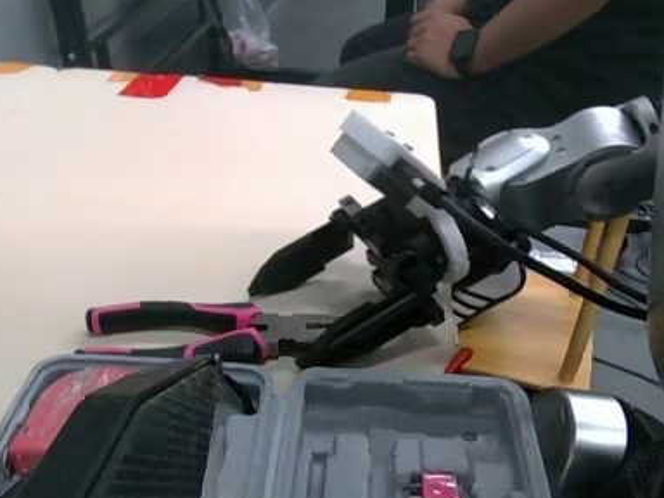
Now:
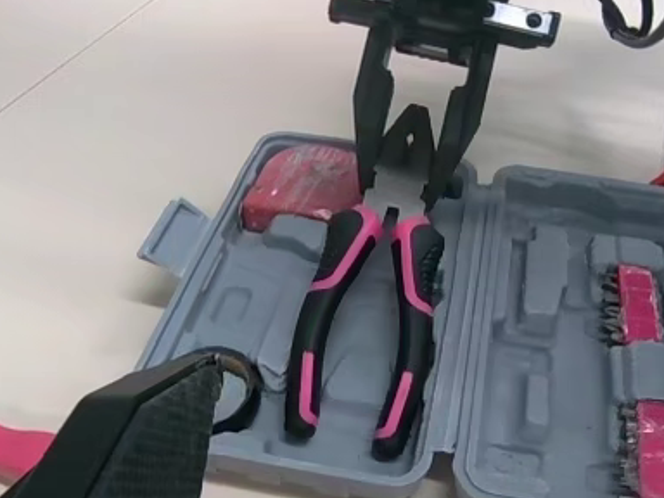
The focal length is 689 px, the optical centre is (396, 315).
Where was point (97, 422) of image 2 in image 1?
on the gripper
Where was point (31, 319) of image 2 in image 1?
out of view
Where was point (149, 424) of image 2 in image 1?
on the gripper
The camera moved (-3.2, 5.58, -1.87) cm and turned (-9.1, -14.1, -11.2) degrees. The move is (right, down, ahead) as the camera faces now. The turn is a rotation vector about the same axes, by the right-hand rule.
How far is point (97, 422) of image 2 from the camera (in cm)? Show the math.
Same point in image 1: it moves with the camera, so can't triangulate
Depth by eye ≈ 7.2 cm
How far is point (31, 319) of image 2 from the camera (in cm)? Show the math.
Same point in image 1: out of view, so can't triangulate
Depth by eye ≈ 30.5 cm
